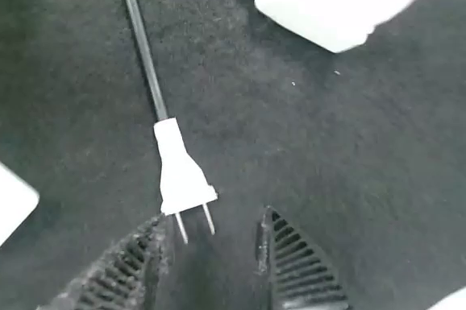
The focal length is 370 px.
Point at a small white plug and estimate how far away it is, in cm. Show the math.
Pixel: (185, 189)
Edges: (161, 191), (201, 169)
Apparent size = √((201 − 161)² + (191 − 169)²) = 46 px
True size ≈ 2.1 cm
Depth = focal length × true size / apparent size = 370 × 2.1 / 46 = 16.9 cm
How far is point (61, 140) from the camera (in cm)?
15.9
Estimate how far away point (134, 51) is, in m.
0.162
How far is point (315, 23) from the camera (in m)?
0.161
